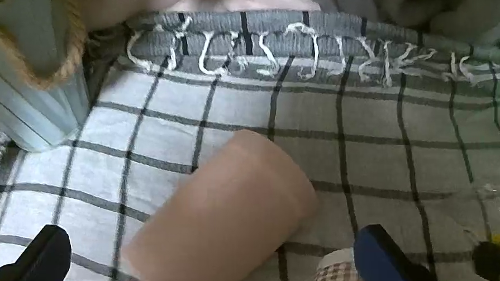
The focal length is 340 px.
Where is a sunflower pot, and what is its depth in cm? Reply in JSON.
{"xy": [13, 60], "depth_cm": 21.2}
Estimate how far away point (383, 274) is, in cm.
8.5
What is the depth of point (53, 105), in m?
0.279
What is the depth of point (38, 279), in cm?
8.1
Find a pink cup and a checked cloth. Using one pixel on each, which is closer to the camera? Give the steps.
Pink cup: pixel (227, 219), depth ≈ 18.1 cm
Checked cloth: pixel (391, 118), depth ≈ 29.2 cm
Compare the depths: 18.1 < 29.2
Closer to the camera: pink cup
